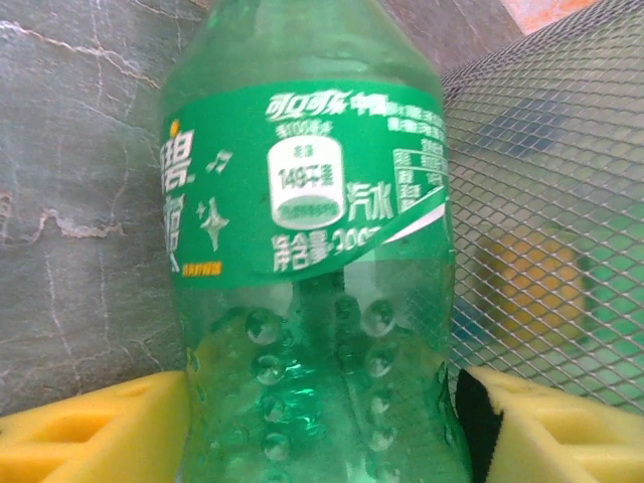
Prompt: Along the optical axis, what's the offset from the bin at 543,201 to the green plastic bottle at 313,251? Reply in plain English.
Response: Roughly -3.0 cm.

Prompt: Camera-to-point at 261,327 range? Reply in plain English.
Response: The camera is 6.2 cm from the point at 261,327.

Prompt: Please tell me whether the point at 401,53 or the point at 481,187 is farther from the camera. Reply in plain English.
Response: The point at 481,187, I'd say.

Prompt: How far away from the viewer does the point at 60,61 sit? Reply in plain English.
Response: It's 8.7 cm away.

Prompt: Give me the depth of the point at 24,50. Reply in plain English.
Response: About 8.3 cm.

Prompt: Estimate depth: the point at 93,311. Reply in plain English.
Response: It's 8.8 cm away.

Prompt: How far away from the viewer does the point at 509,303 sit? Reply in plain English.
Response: It's 9.2 cm away.

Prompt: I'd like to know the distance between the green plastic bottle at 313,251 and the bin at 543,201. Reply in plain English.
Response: Around 6.2 cm, point to point.

